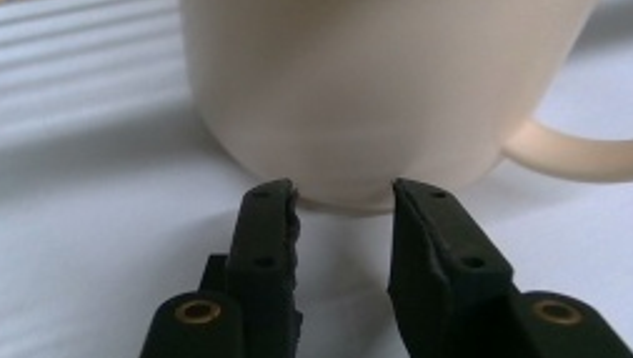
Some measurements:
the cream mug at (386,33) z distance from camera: 3.4 in.
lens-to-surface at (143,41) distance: 6.0 in.
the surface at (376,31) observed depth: 3.3 in.
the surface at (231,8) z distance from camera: 3.6 in.
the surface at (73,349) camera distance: 4.1 in.
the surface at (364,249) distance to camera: 4.3 in.
